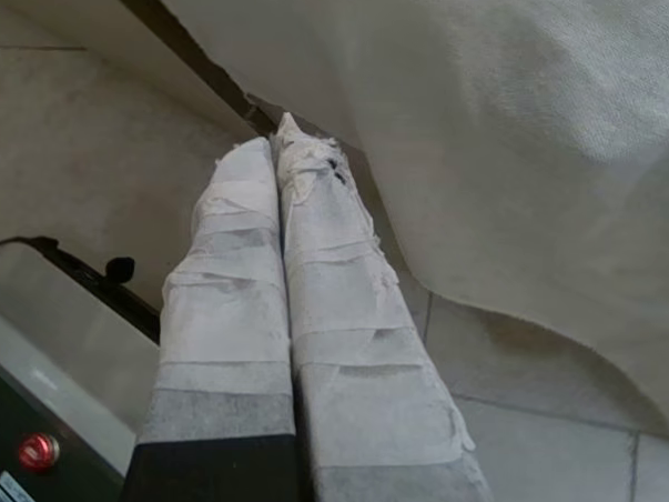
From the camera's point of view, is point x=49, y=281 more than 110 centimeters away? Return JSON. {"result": false}
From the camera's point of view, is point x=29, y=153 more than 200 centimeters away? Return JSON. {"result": false}
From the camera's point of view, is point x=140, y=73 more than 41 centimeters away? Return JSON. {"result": true}
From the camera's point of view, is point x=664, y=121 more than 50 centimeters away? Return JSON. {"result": false}
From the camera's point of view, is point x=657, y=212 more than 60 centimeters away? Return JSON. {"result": false}
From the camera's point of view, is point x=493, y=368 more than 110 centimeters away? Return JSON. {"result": false}
